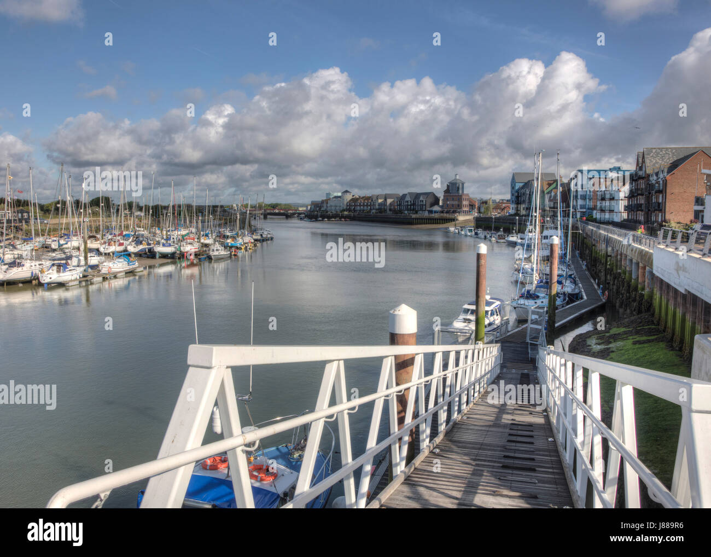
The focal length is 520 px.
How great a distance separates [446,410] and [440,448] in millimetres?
852

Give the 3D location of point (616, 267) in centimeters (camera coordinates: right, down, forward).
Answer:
(1840, -75, 3647)

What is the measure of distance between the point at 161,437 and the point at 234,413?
45.1 feet

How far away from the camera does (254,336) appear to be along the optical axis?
26.4 m

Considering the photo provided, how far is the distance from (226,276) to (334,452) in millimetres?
39170

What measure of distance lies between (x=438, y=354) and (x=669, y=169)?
60.1m

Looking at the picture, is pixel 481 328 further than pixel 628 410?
Yes

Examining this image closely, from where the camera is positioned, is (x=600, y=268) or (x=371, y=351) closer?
(x=371, y=351)

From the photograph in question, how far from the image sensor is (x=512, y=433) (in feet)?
25.6

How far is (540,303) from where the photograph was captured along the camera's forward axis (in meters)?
31.7

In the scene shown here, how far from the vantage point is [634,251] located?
29.0 metres

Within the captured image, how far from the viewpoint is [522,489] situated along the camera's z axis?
16.9 ft

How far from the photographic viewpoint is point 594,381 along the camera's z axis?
430 cm

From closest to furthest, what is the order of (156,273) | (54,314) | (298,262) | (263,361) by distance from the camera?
(263,361), (54,314), (156,273), (298,262)

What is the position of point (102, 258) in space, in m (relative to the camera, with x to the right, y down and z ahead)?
(-24.43, -1.93, 50.00)

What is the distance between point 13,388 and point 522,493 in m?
19.1

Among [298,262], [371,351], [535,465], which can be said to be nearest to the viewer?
[371,351]

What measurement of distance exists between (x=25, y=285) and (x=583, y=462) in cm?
4611

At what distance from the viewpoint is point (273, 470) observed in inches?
373

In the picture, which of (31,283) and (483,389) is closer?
(483,389)

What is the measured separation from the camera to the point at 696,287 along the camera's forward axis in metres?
15.7

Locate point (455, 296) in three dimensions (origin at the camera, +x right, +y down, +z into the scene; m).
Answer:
(7.42, 1.31, 38.28)

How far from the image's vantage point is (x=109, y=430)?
1466 cm
